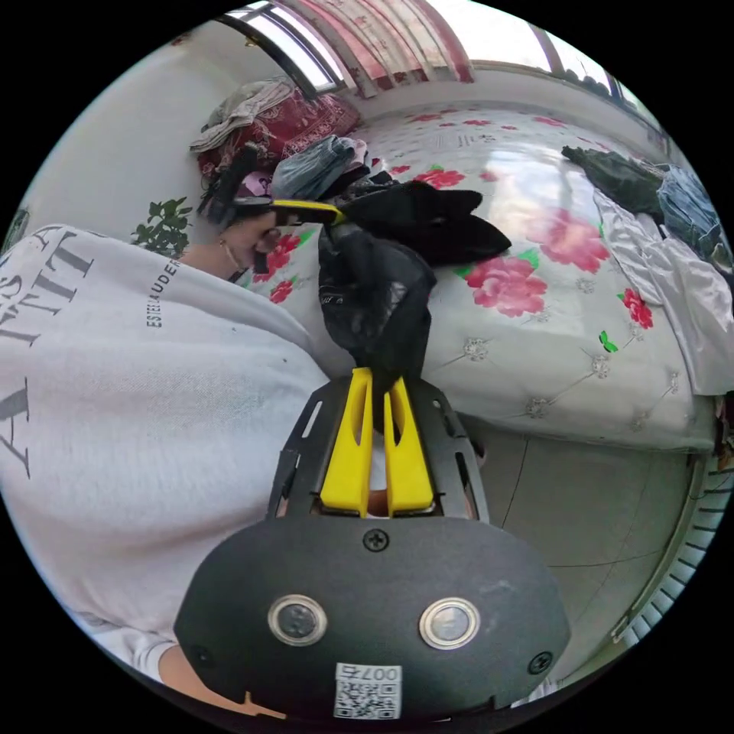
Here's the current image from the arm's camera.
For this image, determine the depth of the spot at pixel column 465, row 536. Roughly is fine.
4 centimeters.
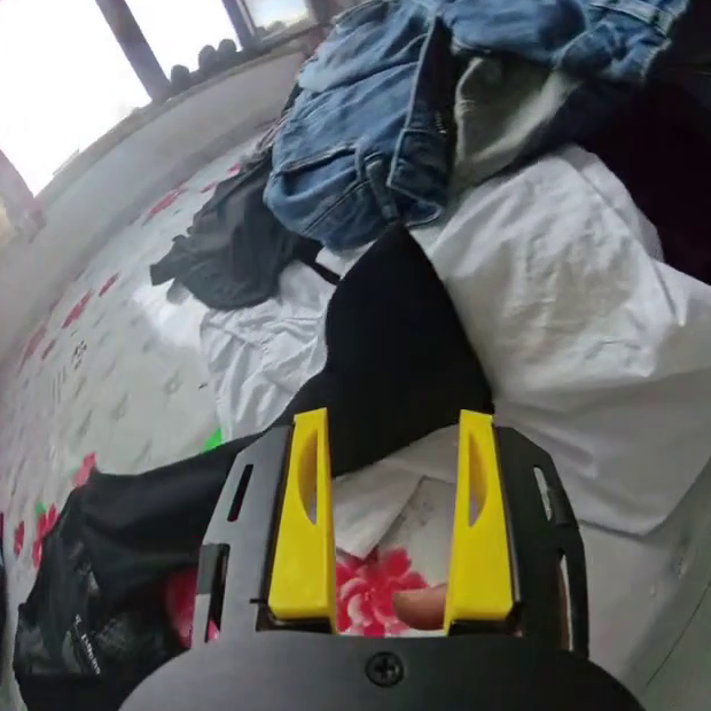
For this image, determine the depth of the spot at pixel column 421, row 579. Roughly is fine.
30 centimeters.
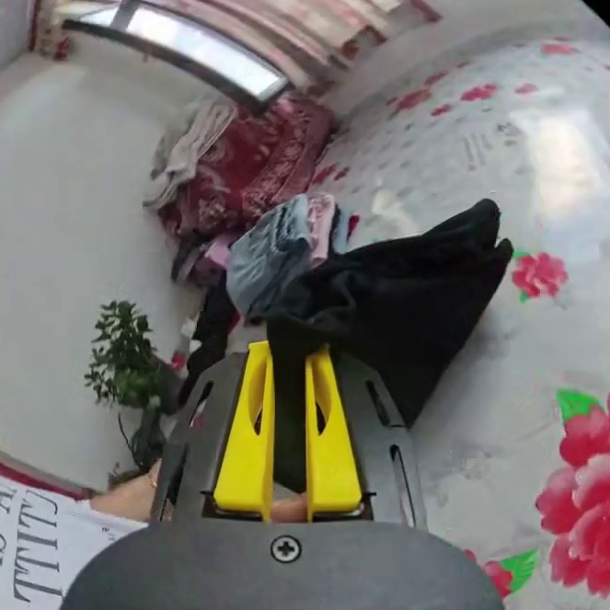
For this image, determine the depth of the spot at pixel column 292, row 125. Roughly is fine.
160 centimeters.
